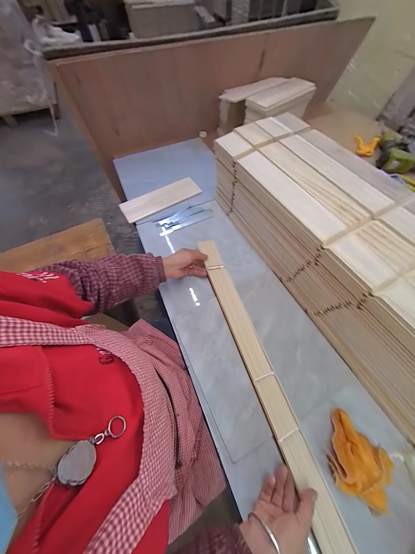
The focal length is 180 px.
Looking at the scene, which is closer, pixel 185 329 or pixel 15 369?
pixel 15 369

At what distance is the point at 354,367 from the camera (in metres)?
0.397

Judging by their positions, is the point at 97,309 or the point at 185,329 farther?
the point at 185,329

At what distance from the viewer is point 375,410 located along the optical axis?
37.7cm

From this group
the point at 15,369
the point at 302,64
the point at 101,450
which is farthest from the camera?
the point at 302,64

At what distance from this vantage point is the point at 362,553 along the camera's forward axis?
0.287 meters

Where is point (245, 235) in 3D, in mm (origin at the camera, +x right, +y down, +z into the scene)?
(119, -130, 576)

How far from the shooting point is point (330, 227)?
0.323m

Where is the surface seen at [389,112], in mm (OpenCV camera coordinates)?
(1003, -903, 1017)

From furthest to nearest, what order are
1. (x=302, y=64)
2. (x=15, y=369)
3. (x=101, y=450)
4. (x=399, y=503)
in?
(x=302, y=64)
(x=399, y=503)
(x=101, y=450)
(x=15, y=369)

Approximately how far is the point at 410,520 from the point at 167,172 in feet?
3.470

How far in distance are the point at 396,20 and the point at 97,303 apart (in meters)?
2.006

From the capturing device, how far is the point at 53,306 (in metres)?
0.247

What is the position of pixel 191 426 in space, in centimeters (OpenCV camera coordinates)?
(-3.4, 31.5, 38.8)

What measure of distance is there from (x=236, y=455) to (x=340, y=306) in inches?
13.42

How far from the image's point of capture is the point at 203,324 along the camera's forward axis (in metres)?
0.449

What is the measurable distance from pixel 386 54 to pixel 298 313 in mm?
1756

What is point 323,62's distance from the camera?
31.51 inches

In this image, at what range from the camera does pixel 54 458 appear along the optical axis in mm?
153

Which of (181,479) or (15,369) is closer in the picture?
(15,369)

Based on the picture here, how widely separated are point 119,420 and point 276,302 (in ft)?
1.283

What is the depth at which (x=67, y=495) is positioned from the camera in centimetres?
14.8

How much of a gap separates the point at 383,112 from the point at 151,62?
1.250 m
